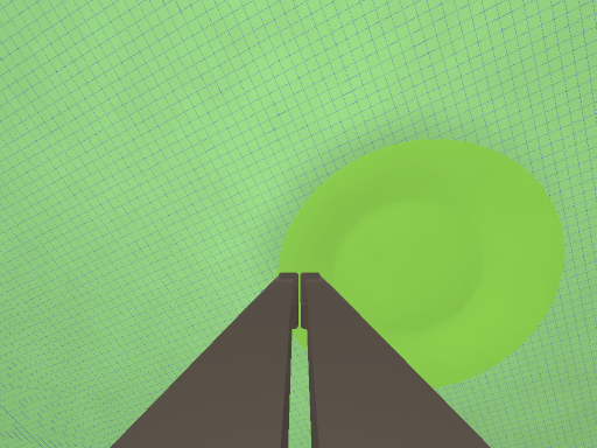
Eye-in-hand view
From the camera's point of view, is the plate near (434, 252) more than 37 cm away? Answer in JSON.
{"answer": false}
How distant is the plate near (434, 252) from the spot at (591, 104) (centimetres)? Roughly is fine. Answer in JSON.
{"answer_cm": 15}
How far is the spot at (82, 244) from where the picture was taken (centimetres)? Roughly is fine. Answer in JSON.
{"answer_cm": 25}
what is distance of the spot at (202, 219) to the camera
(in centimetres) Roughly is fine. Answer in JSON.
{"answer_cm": 24}
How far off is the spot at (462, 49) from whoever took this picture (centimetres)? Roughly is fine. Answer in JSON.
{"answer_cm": 20}
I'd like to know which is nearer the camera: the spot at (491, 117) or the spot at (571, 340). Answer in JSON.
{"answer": "spot at (491, 117)"}
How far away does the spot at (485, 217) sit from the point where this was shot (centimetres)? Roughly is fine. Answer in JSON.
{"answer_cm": 22}
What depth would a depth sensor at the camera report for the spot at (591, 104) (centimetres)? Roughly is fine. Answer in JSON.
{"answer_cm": 20}
